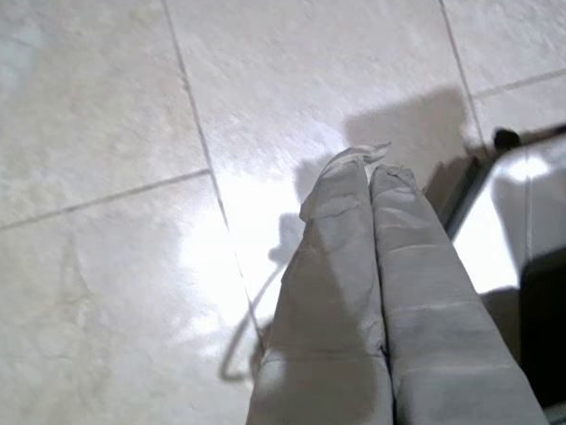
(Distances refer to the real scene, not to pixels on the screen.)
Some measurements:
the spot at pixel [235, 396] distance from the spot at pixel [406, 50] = 48.5 cm
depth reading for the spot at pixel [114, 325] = 76.2 cm
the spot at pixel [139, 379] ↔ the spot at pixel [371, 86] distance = 46.4 cm
